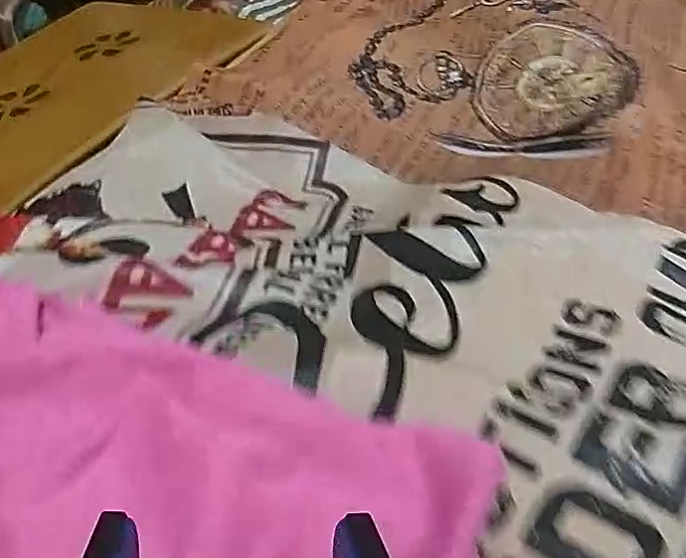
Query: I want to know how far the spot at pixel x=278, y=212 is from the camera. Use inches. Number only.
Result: 14.4
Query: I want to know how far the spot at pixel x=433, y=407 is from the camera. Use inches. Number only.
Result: 7.6
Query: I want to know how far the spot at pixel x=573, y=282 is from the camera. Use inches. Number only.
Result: 9.5
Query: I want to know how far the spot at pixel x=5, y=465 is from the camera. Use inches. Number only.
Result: 5.9
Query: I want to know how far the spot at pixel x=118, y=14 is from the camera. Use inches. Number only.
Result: 26.9
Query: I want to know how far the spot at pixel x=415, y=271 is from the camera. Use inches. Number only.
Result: 10.1
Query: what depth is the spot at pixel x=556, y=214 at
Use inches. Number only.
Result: 11.5
